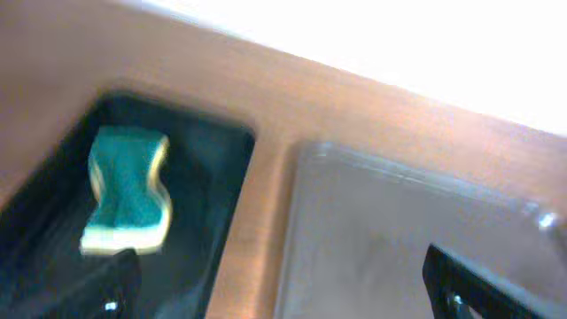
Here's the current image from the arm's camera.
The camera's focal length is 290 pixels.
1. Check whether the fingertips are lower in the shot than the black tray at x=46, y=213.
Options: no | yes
yes
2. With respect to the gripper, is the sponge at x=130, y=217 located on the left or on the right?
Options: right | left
left
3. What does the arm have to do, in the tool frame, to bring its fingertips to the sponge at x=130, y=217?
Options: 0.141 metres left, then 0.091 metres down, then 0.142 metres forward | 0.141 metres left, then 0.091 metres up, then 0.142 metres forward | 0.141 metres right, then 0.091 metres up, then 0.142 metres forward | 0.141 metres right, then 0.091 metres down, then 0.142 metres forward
0.141 metres left, then 0.091 metres down, then 0.142 metres forward
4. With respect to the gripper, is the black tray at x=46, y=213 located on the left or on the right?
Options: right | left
left
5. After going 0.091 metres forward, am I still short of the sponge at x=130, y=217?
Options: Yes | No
Yes
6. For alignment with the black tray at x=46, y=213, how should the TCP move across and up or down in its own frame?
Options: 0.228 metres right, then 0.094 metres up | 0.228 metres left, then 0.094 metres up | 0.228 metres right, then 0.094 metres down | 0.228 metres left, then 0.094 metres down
0.228 metres left, then 0.094 metres down
